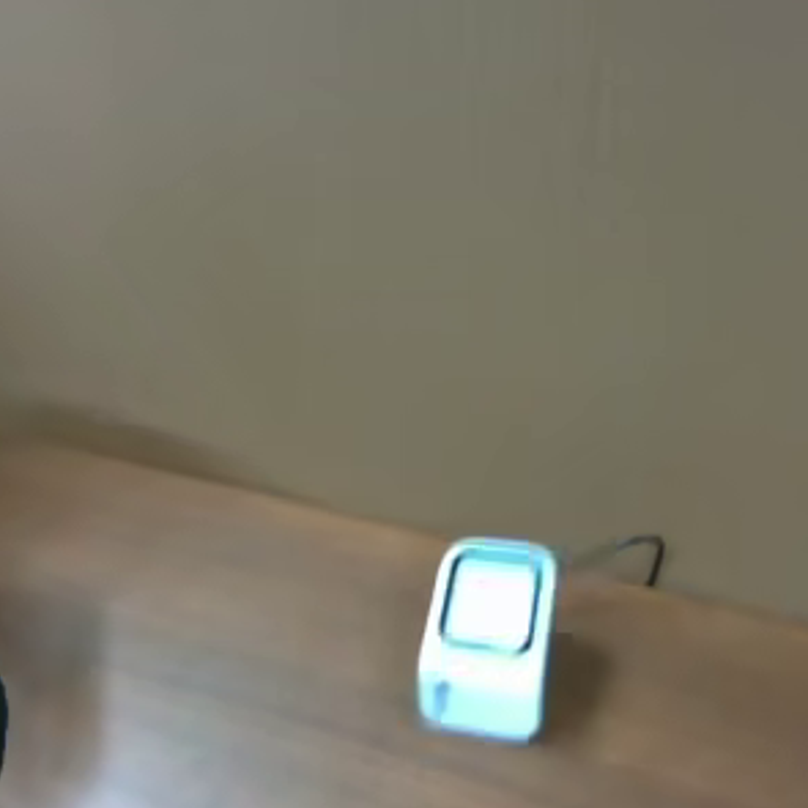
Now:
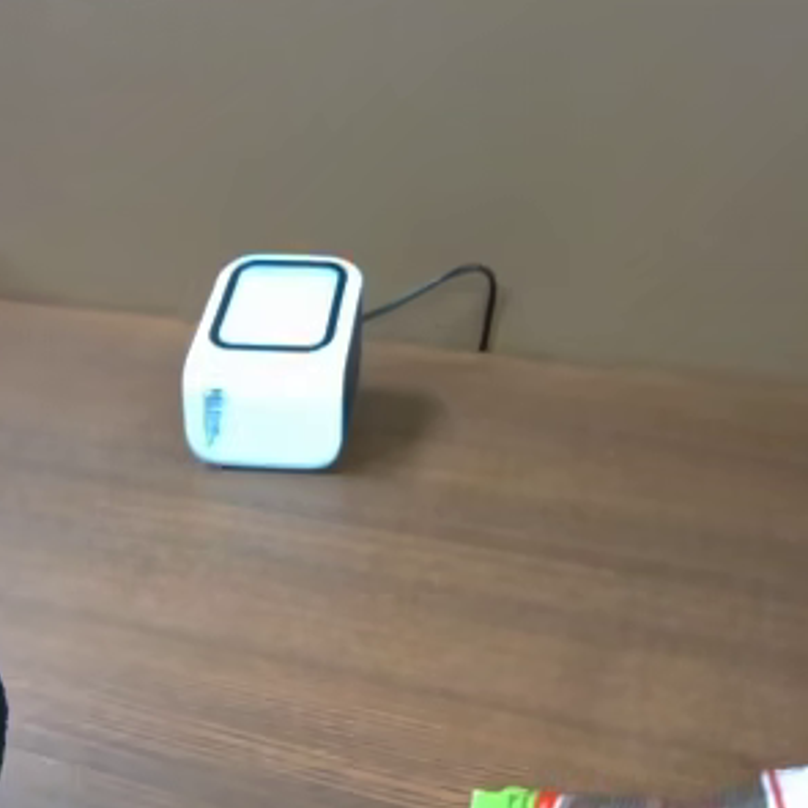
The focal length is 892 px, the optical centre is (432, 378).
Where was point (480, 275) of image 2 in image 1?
[651, 543]
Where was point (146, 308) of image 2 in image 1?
[372, 516]
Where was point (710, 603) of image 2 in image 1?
out of view
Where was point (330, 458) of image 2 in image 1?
[529, 737]
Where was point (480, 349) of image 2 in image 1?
[648, 584]
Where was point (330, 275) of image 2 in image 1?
[529, 573]
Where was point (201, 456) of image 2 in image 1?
[432, 720]
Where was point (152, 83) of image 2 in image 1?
[382, 366]
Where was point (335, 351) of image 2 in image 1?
[535, 656]
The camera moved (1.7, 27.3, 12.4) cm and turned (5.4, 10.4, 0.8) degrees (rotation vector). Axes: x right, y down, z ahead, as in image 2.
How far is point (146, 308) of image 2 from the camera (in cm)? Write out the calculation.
Same point in image 1: (372, 516)
Lens distortion: small
Without the rotation = (372, 516) rotated by (-5.4, -10.4, -0.8) degrees = (205, 611)
Disparity in y = 611 - 308 = 303 px
Pixels from centre = 611 - 378 = 233 px
Depth = (focal length * move down - pixels from centre * move ahead) / disparity = (892 * 27.3 - 233 * 12.4) / 303 = (24351.6 - 2889.2) / 303 = 21462.4 / 303 = 70.8 cm
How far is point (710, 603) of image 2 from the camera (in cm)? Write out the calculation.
Same point in image 1: out of view, so can't triangulate
Depth ≈ 39.6 cm
